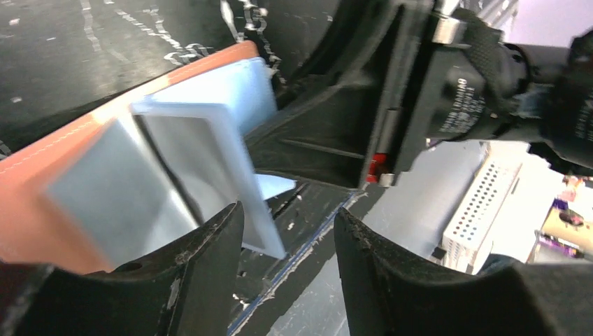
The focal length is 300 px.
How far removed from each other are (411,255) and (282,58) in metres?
0.170

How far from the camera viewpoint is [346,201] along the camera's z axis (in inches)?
13.45

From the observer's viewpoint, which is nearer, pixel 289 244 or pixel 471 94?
pixel 471 94

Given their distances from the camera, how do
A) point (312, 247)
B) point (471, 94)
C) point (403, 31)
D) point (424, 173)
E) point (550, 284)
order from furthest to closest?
point (424, 173)
point (312, 247)
point (471, 94)
point (403, 31)
point (550, 284)

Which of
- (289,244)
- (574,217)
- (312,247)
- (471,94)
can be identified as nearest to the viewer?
(471,94)

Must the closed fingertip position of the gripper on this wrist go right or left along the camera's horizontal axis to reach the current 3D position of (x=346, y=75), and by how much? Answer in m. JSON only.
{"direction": "right", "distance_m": 0.028}

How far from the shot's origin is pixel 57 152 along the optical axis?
13.2cm

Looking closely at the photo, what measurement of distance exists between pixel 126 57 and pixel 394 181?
151mm

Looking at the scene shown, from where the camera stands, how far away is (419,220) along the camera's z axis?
571mm

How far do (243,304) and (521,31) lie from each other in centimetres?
68.1

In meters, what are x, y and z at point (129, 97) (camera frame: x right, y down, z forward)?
(-0.080, -0.036, 0.147)

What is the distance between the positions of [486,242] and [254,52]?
0.719 m

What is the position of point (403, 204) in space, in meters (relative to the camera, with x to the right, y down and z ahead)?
(0.176, 0.052, 0.475)

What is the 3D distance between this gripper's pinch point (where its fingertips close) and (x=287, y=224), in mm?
136

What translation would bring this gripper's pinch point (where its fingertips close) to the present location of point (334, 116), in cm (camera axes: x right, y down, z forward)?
(2.5, -4.6, 0.8)

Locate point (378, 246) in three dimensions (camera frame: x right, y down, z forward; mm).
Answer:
(26, 23, 90)

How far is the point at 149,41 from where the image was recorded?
0.148 meters

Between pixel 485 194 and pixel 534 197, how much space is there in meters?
2.111

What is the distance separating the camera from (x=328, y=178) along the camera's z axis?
0.574ft

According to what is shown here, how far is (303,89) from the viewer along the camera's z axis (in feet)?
0.578

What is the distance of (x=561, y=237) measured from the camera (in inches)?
96.16

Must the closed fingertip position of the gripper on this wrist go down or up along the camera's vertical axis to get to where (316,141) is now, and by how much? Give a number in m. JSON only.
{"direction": "up", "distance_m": 0.034}

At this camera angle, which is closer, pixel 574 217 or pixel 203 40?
pixel 203 40

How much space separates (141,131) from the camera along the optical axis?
15.5cm

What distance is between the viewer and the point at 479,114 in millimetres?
155

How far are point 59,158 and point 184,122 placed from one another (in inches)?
2.22

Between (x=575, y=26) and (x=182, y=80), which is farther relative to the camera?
(x=575, y=26)
